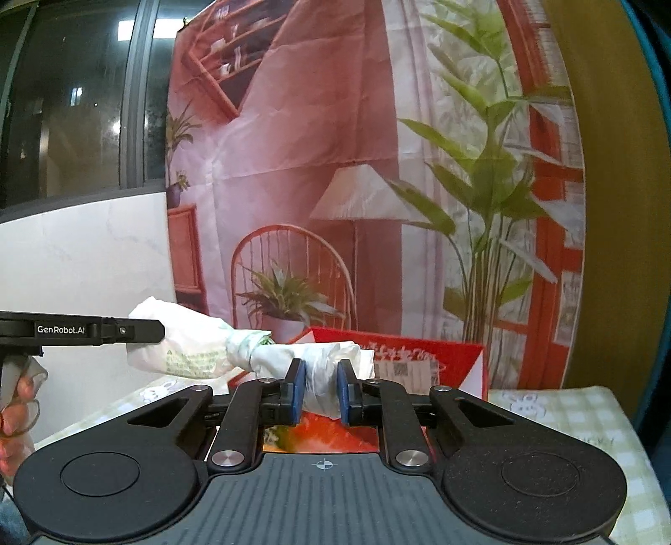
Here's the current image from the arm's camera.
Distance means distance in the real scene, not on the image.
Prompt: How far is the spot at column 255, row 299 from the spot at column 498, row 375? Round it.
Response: 68 centimeters.

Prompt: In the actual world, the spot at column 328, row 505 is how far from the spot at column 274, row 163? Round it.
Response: 82 centimeters.

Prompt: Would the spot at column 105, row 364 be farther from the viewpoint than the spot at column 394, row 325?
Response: Yes.

